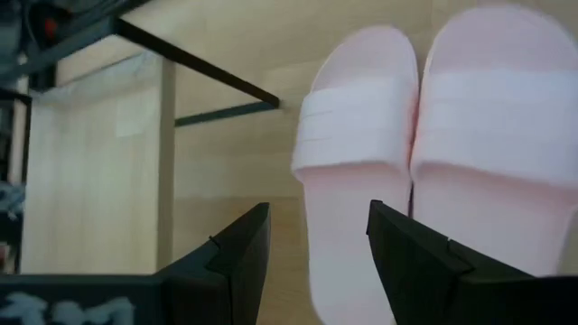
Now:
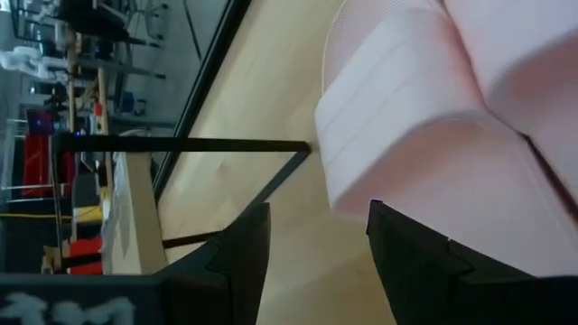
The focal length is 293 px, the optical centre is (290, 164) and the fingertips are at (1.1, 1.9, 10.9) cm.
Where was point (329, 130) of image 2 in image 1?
[309, 119]
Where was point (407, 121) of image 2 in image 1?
[366, 153]
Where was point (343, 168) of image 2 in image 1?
[312, 152]
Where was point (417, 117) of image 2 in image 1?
[372, 155]
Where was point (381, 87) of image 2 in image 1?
[360, 119]
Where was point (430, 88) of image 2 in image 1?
[386, 141]
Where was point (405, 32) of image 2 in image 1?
[389, 95]
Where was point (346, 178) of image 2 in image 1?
[314, 160]
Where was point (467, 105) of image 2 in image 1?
[400, 160]
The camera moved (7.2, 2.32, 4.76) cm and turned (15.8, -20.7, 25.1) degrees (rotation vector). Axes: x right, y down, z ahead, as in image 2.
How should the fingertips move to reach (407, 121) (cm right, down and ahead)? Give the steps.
Same point in image 1: (366, 153)
Lens distortion: small
Without the rotation = (366, 153) rotated by (-15.8, 20.7, -25.1) degrees = (500, 174)
Parallax in x = 500 - 407 = 93 px
Pixels from centre = 500 - 290 = 210 px
Depth = (focal length × move right - pixels from centre × move ahead) / parallax = (293 × 7.2 - 210 × 4.76) / 93 = (2109.6 - 999.6) / 93 = 1110 / 93 = 11.9 cm
Right of the camera = (x - centre x) × depth / focal length = (407 - 290) × 11.9 / 293 = 4.8 cm
Down from the camera = (y - centre y) × depth / focal length = (121 - 164) × 11.9 / 293 = -1.7 cm
Offset = (right, down, depth) - fingertips = (4.8, -1.7, 11.9) - (1.1, 1.9, 10.9) = (3.7, -3.6, 1.0) cm
Is that point where the fingertips would close? no
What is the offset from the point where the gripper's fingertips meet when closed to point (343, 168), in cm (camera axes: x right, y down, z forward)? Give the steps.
Same point in image 1: (312, 152)
Lens distortion: small
Without the rotation = (312, 152) rotated by (-15.8, 20.7, -25.1) degrees = (436, 201)
Parallax in x = 436 - 343 = 93 px
Pixels from centre = 436 - 290 = 146 px
Depth = (focal length × move right - pixels from centre × move ahead) / parallax = (293 × 7.2 - 146 × 4.76) / 93 = (2109.6 - 694.96) / 93 = 1414.64 / 93 = 15.2 cm
Right of the camera = (x - centre x) × depth / focal length = (343 - 290) × 15.2 / 293 = 2.7 cm
Down from the camera = (y - centre y) × depth / focal length = (168 - 164) × 15.2 / 293 = 0.2 cm
Offset = (right, down, depth) - fingertips = (2.7, 0.2, 15.2) - (1.1, 1.9, 10.9) = (1.6, -1.7, 4.3) cm
Is that point where the fingertips would close? no
